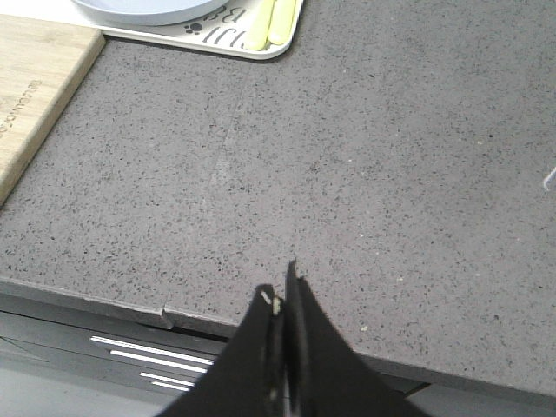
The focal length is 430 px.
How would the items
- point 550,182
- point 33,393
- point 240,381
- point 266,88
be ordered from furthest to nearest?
point 33,393, point 266,88, point 550,182, point 240,381

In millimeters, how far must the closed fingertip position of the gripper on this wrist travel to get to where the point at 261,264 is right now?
206

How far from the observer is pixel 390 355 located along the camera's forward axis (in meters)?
0.288

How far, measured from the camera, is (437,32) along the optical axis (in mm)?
471

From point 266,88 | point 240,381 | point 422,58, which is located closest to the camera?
point 240,381

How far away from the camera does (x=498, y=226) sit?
342 millimetres

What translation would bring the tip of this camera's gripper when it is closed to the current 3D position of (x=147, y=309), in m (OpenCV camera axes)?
(-0.093, 0.046, 0.186)

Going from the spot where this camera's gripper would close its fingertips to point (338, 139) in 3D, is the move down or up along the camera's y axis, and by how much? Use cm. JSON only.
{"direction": "up", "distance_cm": 8.5}

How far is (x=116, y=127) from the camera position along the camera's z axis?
0.392 metres

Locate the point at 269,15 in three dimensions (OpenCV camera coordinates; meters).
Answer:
(-0.006, -0.200, 0.470)

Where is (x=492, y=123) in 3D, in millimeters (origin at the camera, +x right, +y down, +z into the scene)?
(201, -69, 400)

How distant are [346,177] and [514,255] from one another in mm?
141

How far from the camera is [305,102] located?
16.20 inches

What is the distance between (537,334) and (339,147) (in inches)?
8.06

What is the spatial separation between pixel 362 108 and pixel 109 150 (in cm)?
23.5

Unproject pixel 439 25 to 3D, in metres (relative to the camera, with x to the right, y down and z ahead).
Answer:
(0.181, -0.191, 0.477)

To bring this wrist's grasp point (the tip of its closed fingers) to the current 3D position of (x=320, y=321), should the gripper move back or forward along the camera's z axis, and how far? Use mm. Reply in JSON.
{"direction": "back", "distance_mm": 26}

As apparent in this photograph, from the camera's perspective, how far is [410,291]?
31.2 centimetres

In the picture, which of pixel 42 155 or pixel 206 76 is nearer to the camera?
pixel 42 155

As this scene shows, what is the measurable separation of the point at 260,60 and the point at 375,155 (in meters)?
0.160

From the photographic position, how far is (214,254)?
325mm

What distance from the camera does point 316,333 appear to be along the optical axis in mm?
86

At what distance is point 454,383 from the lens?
0.292 metres

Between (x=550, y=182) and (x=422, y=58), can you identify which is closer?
(x=550, y=182)

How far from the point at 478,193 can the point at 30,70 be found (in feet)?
1.379

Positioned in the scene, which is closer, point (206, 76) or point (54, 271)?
point (54, 271)

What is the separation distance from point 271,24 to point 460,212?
0.898 ft
